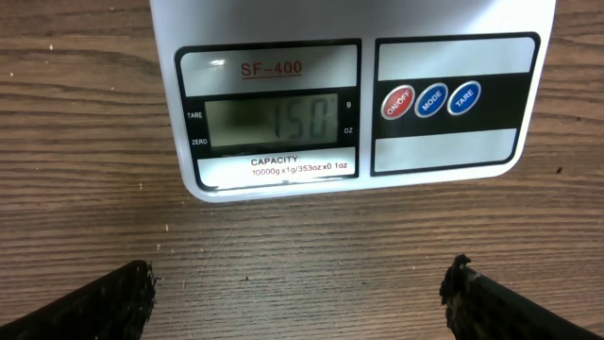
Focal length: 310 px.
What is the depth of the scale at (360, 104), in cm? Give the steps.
Actual size ≈ 15.2 cm
Edges: (168, 101), (534, 101)
Size in the image = 534 − 168 = 366 px
Depth = focal length × actual size ÷ size in the image = 310 × 15.2 ÷ 366 = 12.9 cm
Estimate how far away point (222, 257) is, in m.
0.153
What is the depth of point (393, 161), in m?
0.135
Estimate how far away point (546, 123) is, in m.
0.156
